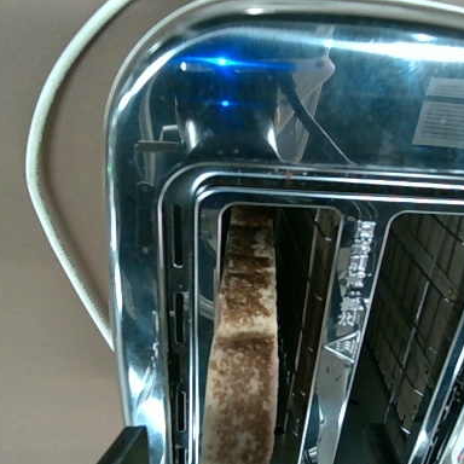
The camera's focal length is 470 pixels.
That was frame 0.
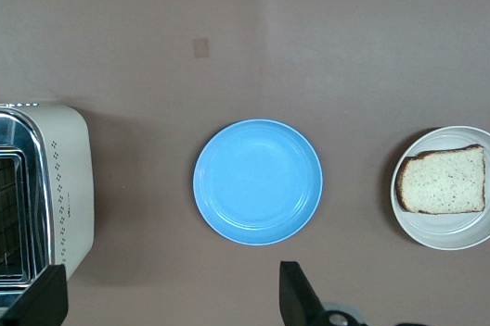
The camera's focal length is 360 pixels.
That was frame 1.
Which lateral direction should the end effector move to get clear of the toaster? right
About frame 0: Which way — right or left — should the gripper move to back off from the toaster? left
